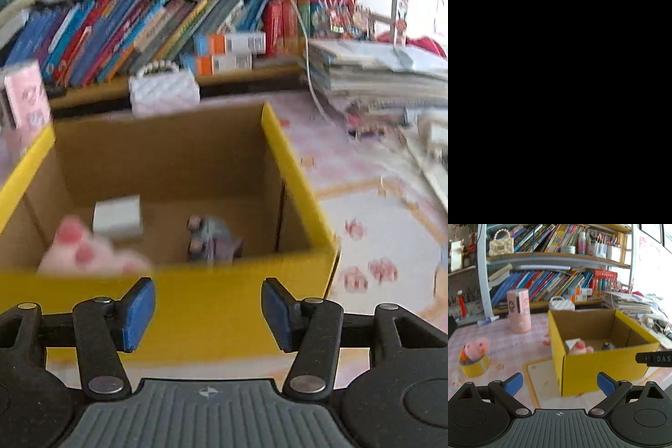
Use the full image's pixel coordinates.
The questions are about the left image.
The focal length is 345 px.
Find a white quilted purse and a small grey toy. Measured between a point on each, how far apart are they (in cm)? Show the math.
White quilted purse: pixel (164, 90), depth ≈ 58.2 cm
Small grey toy: pixel (214, 241), depth ≈ 29.5 cm
Offset in the image plane ≈ 24.5 cm
Depth offset = 58.2 − 29.5 = 28.7 cm
Total distance = √(offset in the image plane² + depth offset²) = √(24.5² + 28.7²) = 37.7 cm
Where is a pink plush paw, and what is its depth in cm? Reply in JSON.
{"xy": [86, 250], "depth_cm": 24.8}
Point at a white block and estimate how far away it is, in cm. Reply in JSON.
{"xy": [119, 216], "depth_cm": 34.8}
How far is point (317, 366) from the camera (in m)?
0.062
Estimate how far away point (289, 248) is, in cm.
27.0
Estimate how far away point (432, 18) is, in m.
0.907
